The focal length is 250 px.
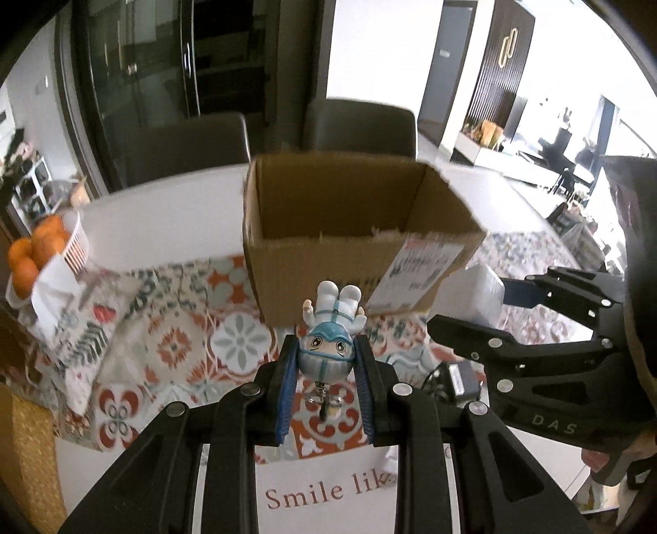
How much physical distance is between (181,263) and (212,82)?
3.046 metres

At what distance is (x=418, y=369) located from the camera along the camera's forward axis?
28.9 cm

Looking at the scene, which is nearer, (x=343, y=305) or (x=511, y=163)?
(x=343, y=305)

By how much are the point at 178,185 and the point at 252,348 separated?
443 millimetres

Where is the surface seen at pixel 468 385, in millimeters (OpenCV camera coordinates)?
(170, 126, 247)

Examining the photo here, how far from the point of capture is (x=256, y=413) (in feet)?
0.231

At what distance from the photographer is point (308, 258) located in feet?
0.683

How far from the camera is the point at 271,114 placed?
131.8cm

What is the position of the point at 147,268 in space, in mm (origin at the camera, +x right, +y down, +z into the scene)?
(-295, -17, 344)

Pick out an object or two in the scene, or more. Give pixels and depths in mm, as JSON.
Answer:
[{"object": "patterned tablecloth", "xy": [172, 341], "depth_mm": 281}, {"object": "small astronaut figurine", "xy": [330, 328], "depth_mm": 111}]

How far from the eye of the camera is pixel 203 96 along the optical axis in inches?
85.29

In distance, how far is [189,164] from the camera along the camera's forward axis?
53.7 cm

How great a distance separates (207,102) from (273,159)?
3119 mm

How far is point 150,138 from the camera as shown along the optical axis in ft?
1.550

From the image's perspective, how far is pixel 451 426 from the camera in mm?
62

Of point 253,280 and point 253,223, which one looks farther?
point 253,223

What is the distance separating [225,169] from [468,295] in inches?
22.91

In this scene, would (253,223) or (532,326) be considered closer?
(253,223)
